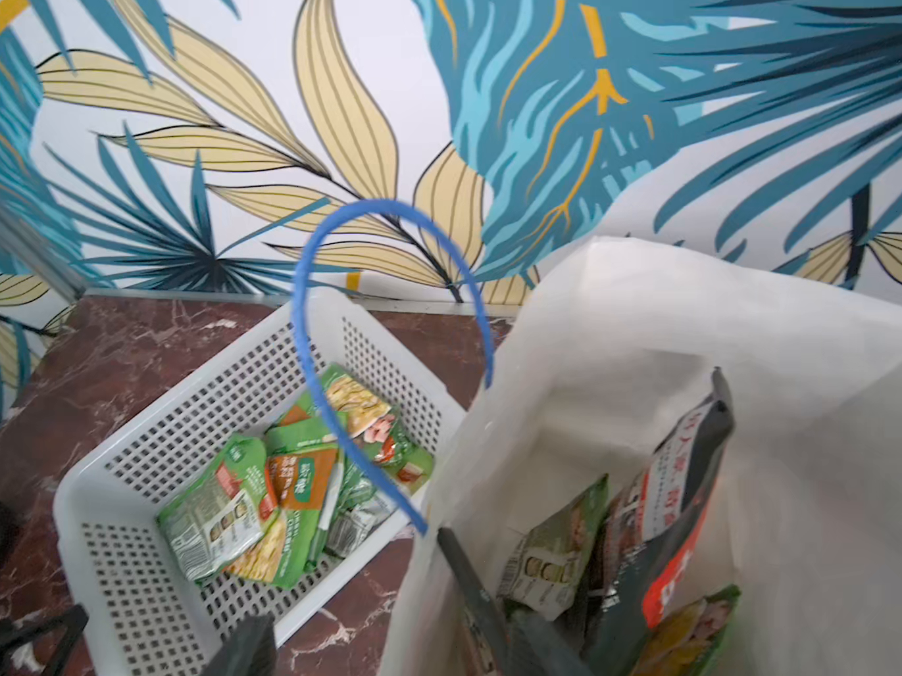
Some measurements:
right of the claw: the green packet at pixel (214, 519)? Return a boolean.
false
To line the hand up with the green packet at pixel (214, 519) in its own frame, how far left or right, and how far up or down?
left 194 mm, down 251 mm
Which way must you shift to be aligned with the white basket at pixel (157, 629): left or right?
left
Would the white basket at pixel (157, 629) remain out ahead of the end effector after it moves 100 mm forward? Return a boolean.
true
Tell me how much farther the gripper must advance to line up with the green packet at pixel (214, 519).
305 mm
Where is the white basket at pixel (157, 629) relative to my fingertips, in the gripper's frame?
left 213 mm, down 279 mm, forward 203 mm
